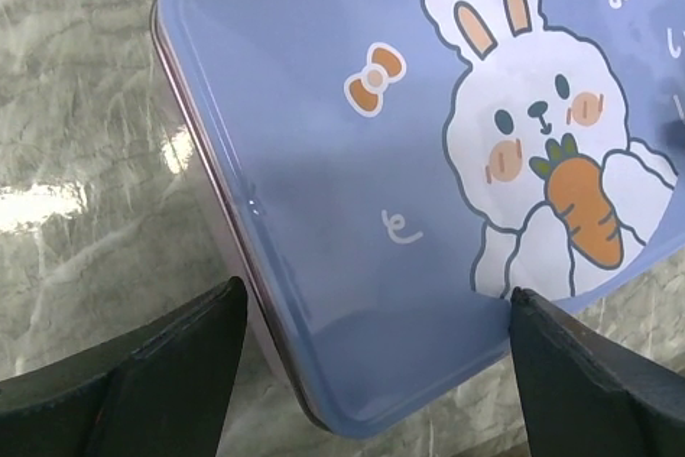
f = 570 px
The distance separating the lid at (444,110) from the fingertips is 5.2 centimetres.
